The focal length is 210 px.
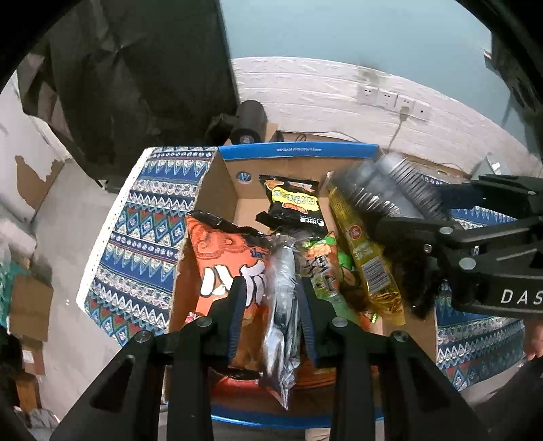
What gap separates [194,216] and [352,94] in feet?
2.64

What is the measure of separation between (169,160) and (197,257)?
0.31 metres

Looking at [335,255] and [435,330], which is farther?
[335,255]

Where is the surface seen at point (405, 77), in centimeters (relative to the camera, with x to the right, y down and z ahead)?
(51.1, -57.2, 50.4)

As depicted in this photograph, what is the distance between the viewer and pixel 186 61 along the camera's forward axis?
1.317 ft

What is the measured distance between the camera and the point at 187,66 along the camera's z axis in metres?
0.41

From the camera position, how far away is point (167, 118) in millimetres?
443

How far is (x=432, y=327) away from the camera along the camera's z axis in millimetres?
123

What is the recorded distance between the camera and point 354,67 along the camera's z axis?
21.70 inches

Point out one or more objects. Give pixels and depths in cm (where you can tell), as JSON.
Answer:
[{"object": "orange bag", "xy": [217, 261], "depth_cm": 16.3}, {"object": "black bag", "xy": [295, 203], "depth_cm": 25.0}, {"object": "green pack", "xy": [325, 268], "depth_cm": 17.6}, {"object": "silvery packet", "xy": [281, 305]}, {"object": "yellow pack", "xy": [370, 258], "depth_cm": 17.9}]

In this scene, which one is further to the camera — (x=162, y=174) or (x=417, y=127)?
(x=417, y=127)

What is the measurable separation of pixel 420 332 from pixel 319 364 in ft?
0.48

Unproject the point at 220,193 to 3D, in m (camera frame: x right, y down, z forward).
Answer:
(-0.068, -0.049, 0.279)

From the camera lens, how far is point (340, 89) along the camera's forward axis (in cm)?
65.3

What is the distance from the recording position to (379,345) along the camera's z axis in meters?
0.07

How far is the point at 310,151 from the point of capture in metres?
0.26

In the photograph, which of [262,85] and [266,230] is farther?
[262,85]

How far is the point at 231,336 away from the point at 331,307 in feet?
0.15
